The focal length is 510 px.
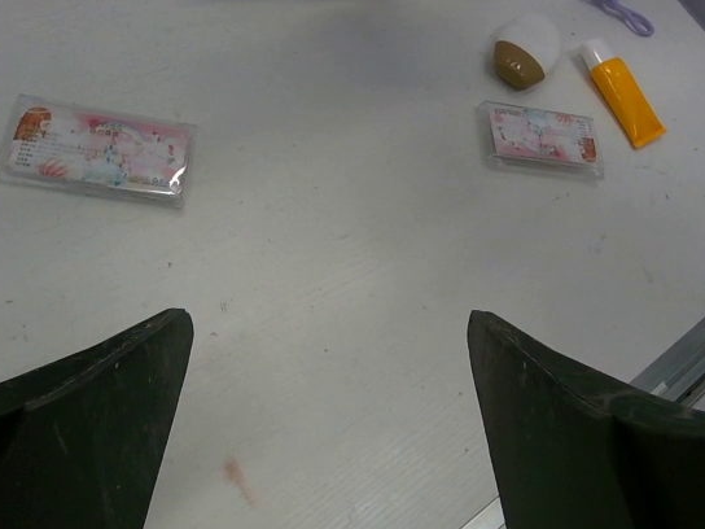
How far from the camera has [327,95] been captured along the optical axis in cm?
41.9

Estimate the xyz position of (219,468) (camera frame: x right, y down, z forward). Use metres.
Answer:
(-0.080, 0.123, 0.304)

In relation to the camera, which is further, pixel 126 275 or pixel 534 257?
pixel 534 257

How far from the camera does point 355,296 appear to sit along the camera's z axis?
36.6 cm

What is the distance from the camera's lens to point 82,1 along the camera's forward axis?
38.5 cm

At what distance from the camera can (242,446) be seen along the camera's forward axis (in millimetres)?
311

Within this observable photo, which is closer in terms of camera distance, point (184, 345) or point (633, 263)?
point (184, 345)

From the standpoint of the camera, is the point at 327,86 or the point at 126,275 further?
the point at 327,86

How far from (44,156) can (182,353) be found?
0.252 metres

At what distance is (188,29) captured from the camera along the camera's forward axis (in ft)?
1.322

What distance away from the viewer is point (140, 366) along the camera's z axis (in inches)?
4.52

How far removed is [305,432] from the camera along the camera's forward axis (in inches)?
12.79

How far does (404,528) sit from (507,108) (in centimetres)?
35.0

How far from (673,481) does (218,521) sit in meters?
0.292

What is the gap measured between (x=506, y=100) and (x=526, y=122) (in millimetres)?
37

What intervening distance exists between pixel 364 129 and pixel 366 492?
0.897ft

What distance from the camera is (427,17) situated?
1.584 ft

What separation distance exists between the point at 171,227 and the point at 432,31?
0.308m

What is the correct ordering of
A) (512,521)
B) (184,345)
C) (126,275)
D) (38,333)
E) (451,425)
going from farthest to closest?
1. (451,425)
2. (126,275)
3. (38,333)
4. (184,345)
5. (512,521)

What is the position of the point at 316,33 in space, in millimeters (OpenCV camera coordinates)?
(-31, -201, 439)

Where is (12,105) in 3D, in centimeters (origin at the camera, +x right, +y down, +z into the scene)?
(-23.3, -10.9, 34.2)

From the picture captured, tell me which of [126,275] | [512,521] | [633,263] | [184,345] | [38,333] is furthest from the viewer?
[633,263]

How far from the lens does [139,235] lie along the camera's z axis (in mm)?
337
